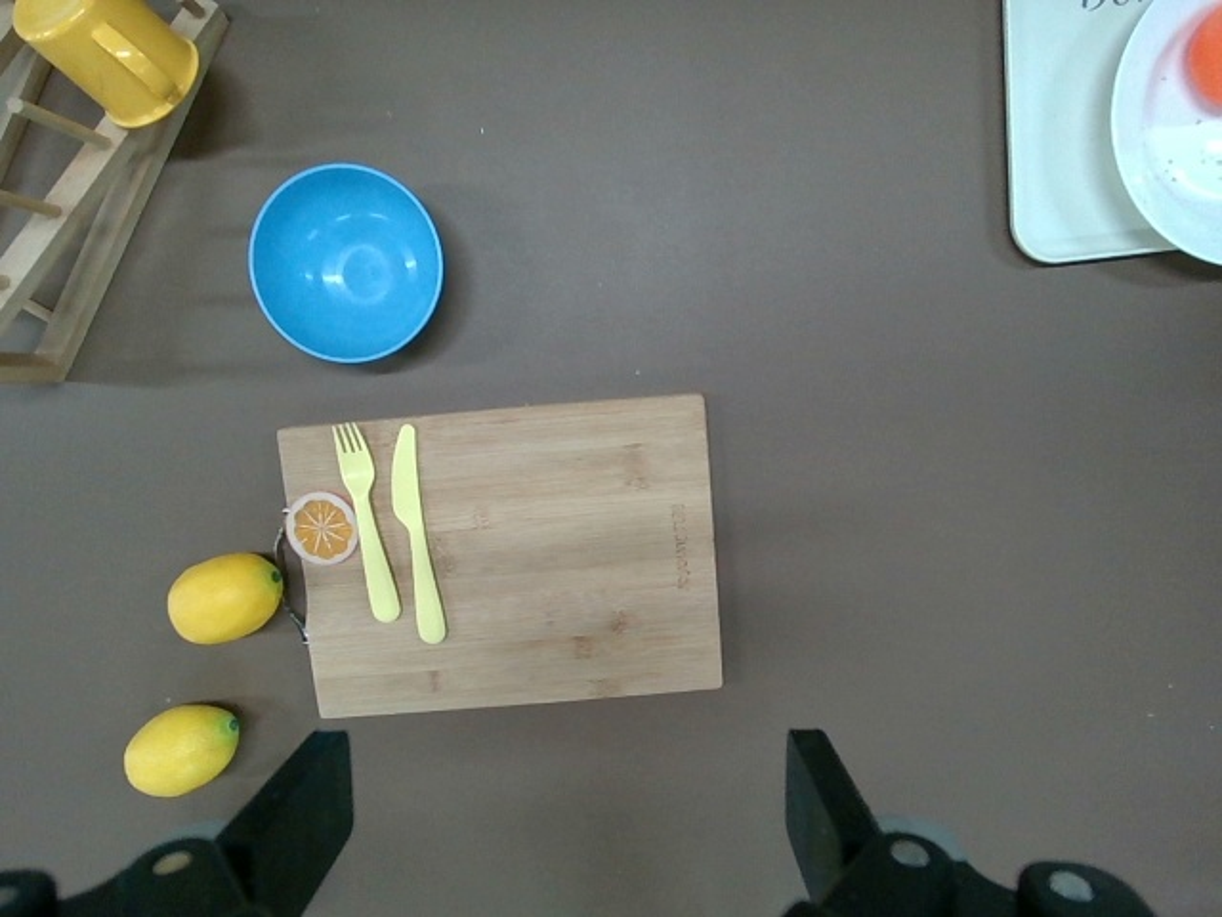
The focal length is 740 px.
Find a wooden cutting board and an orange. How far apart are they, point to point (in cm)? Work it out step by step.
Wooden cutting board: at (566, 511), depth ≈ 57.7 cm
Orange: at (319, 526), depth ≈ 57.4 cm
Difference in the image plane ≈ 19.2 cm
Depth difference = 57.7 − 57.4 = 0.3 cm
Total distance = √(difference in the image plane² + depth difference²) = √(19.2² + 0.3²) = 19.2 cm
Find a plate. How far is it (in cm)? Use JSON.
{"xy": [1165, 128], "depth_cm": 55.6}
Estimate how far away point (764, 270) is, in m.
0.568
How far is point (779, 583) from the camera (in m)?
0.599
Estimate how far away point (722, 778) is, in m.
0.620
